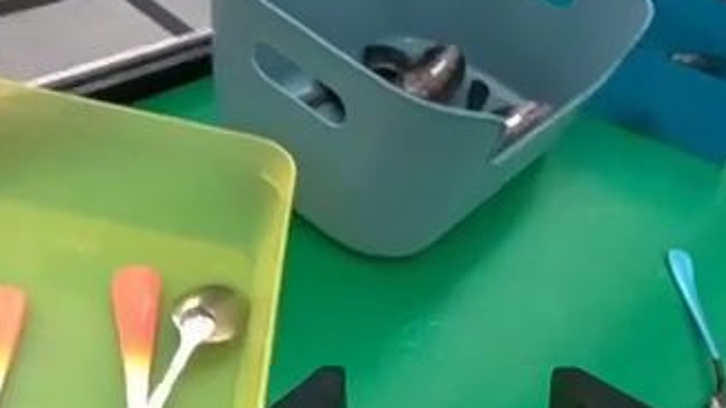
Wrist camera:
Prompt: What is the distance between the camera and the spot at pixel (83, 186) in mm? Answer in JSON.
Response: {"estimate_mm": 358}

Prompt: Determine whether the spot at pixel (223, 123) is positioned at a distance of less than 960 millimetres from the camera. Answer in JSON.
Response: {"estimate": true}

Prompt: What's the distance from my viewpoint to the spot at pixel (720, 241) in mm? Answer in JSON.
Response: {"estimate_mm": 515}

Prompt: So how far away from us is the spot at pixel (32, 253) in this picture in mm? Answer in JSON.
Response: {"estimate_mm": 348}

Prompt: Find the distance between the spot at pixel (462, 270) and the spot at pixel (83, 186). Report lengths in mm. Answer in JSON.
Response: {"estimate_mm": 210}

